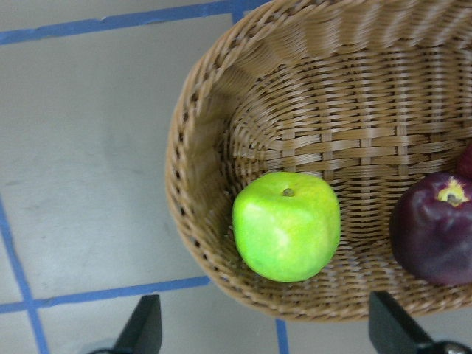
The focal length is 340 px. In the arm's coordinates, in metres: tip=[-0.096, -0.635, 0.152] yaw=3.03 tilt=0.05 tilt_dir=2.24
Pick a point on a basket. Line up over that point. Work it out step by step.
Basket: pixel (354, 111)
Spot straight below the gripper: (250, 241)
Error right in the image ≈ 0.093 m
Error up in the image ≈ 0.090 m
Image right, in the arm's axes = (cos(yaw), sin(yaw)) = (cos(3.03), sin(3.03)) = (-0.994, 0.111)
Image up, in the arm's axes = (-sin(yaw), cos(yaw)) = (-0.111, -0.994)
Move = error right × image right + error up × image up = 0.093 × (-0.994, 0.111) + 0.090 × (-0.111, -0.994) = (-0.102, -0.079) m
New position = tip + move = (-0.096, -0.635) + (-0.102, -0.079) = (-0.198, -0.714) m
Length of the move = √((-0.102)² + (-0.079)²) = 0.129 m
Lined up already (within 0.02 m)? 0.129 ≥ 0.02, so no
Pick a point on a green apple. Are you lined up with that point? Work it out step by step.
Green apple: pixel (286, 225)
Spot straight below the gripper: (250, 241)
Error right in the image ≈ 0.025 m
Error up in the image ≈ 0.013 m
Image right, in the arm's axes = (cos(yaw), sin(yaw)) = (cos(3.03), sin(3.03)) = (-0.994, 0.111)
Image up, in the arm's axes = (-sin(yaw), cos(yaw)) = (-0.111, -0.994)
Move = error right × image right + error up × image up = 0.025 × (-0.994, 0.111) + 0.013 × (-0.111, -0.994) = (-0.026, -0.010) m
New position = tip + move = (-0.096, -0.635) + (-0.026, -0.010) = (-0.122, -0.645) m
Length of the move = √((-0.026)² + (-0.010)²) = 0.028 m
Lined up (within 0.02 m)? 0.028 ≥ 0.02, so no
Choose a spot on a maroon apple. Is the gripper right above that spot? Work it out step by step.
Maroon apple: pixel (436, 236)
Spot straight below the gripper: (250, 241)
Error right in the image ≈ 0.136 m
Error up in the image ≈ -0.002 m
Image right, in the arm's axes = (cos(yaw), sin(yaw)) = (cos(3.03), sin(3.03)) = (-0.994, 0.111)
Image up, in the arm's axes = (-sin(yaw), cos(yaw)) = (-0.111, -0.994)
Move = error right × image right + error up × image up = 0.136 × (-0.994, 0.111) + (-0.002) × (-0.111, -0.994) = (-0.135, 0.017) m
New position = tip + move = (-0.096, -0.635) + (-0.135, 0.017) = (-0.231, -0.618) m
Length of the move = √((-0.135)² + 0.017²) = 0.136 m
Lined up (within 0.02 m)? 0.136 ≥ 0.02, so no
